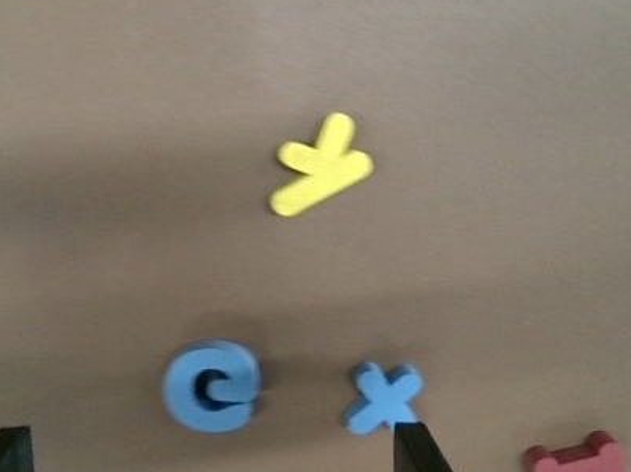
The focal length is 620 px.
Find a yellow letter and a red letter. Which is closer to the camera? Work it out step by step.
Yellow letter: pixel (321, 163), depth: about 19.3 cm
Red letter: pixel (576, 463), depth: about 21.7 cm
Depths: 19.3 < 21.7
Closer: yellow letter
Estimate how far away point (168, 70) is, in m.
0.194
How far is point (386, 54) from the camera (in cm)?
19.4
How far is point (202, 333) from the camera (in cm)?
21.2
